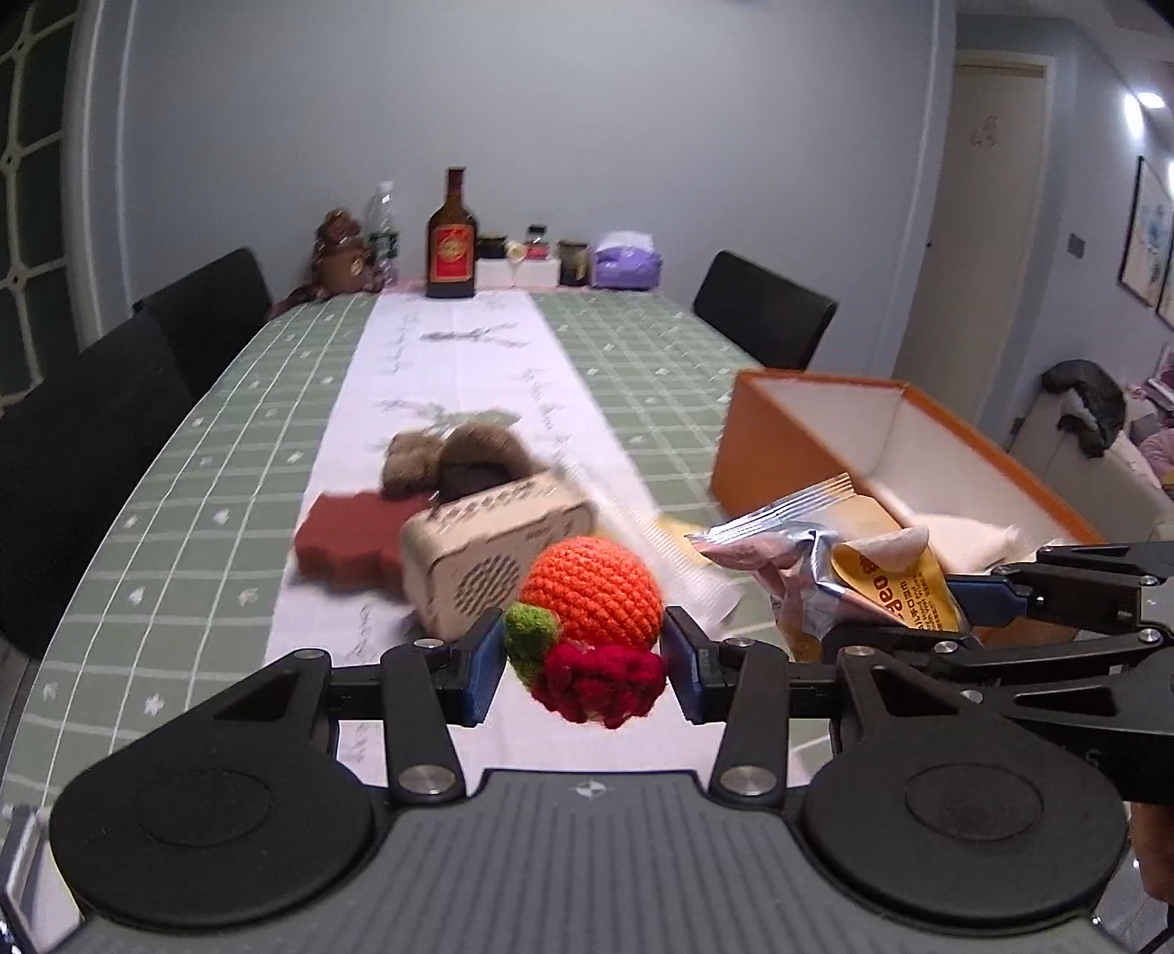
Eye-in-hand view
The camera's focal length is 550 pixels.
Operator: Is the orange crocheted ball near (588, 581) too wide to go between the gripper's fingers at their full opening of 5 centimeters?
Robot: Nope.
Operator: Relative to the brown plush near (478, 459), where is the orange crocheted ball near (588, 581) along the camera's left/right, up/down and forward/back axes?
Robot: Right by 7.4 centimeters, down by 4.4 centimeters and back by 22.2 centimeters.
